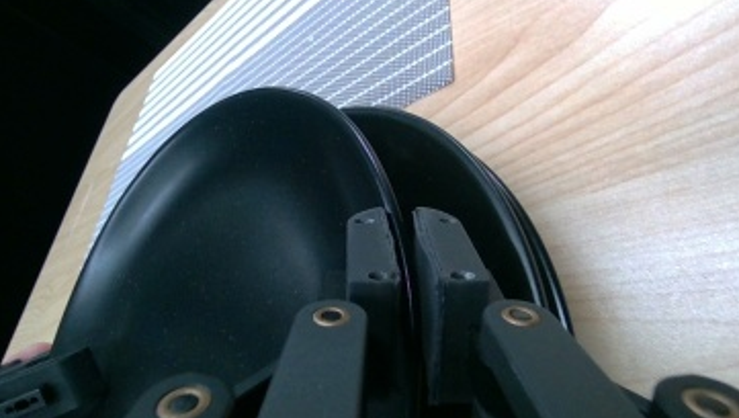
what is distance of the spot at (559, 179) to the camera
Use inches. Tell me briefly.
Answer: Maybe 5.8 inches.
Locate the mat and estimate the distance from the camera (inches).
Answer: (340, 35), 11.4 inches
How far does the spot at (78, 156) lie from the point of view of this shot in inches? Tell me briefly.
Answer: Depth: 49.7 inches.
